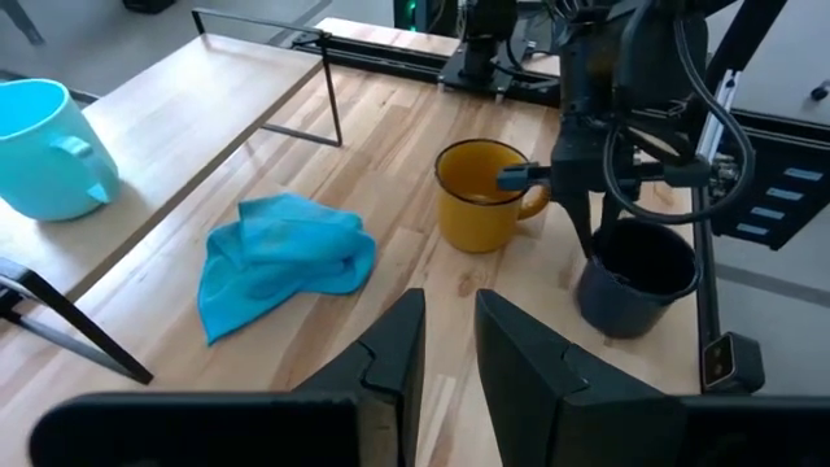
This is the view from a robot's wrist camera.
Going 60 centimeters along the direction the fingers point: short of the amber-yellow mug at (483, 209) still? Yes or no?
No

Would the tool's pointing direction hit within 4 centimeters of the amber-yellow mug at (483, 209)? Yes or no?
No

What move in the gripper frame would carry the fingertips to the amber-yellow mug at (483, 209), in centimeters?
5.9 centimeters to the right, 7.2 centimeters down, 34.1 centimeters forward

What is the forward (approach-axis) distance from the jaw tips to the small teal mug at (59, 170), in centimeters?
22.1 centimeters

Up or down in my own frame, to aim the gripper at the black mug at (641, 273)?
Down

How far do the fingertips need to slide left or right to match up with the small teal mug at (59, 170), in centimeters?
28.8 centimeters to the left

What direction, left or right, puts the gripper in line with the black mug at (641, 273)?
Right

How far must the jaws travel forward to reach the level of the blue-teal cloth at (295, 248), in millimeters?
339 millimeters

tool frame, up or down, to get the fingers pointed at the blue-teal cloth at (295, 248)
Down

